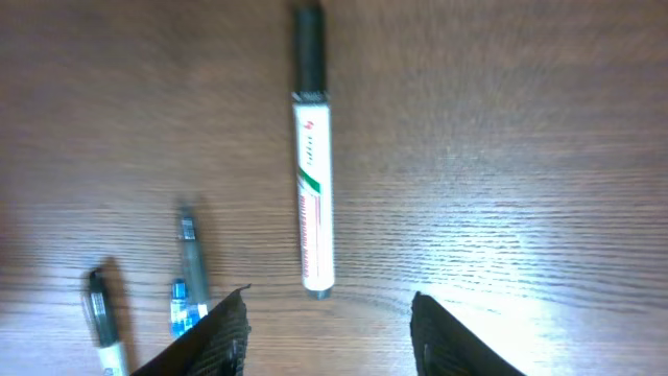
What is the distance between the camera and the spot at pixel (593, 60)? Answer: Estimated at 14.3 cm.
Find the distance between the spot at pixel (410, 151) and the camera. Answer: 16.2 cm or so.
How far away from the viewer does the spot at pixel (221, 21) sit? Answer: About 14.8 cm.
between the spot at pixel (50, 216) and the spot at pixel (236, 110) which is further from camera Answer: The more distant is the spot at pixel (50, 216).
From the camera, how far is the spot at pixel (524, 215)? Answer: Somewhere near 16.9 cm.
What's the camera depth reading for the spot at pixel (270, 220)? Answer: Roughly 18.0 cm from the viewpoint.
